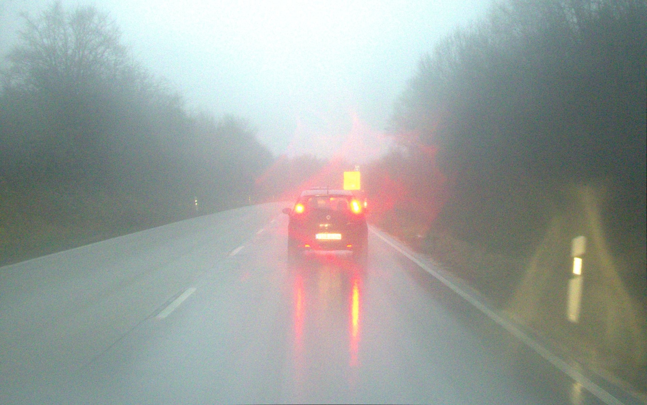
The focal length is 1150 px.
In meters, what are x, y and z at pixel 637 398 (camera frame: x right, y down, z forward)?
(2.36, 1.48, 8.61)

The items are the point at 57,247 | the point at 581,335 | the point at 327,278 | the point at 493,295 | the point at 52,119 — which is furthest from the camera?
the point at 52,119

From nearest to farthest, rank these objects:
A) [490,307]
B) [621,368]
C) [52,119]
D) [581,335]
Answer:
[621,368]
[581,335]
[490,307]
[52,119]

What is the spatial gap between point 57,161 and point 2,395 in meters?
38.3

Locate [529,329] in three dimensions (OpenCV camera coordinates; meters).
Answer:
(2.28, 1.43, 12.63)

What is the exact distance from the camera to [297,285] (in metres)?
22.8

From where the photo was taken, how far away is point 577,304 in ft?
42.0

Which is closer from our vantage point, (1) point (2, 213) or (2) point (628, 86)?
(1) point (2, 213)

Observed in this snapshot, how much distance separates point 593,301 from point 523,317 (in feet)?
3.65

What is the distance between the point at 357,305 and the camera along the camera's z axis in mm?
22954

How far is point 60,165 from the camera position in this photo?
47999 mm

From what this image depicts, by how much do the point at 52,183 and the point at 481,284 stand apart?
26.0 metres

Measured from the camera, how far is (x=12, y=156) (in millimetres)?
41123

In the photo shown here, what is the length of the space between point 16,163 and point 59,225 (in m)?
5.69

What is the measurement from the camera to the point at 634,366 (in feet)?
33.1

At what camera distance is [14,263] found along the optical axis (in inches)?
851

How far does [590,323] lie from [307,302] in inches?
422

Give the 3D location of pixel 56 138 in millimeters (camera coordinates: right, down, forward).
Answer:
(-10673, -2409, 46586)

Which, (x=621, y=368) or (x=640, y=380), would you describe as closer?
(x=640, y=380)

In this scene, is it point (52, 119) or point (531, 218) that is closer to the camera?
point (531, 218)

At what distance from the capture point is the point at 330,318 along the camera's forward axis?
22894mm

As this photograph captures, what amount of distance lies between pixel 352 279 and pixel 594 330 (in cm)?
1056

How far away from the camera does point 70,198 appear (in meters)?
44.2
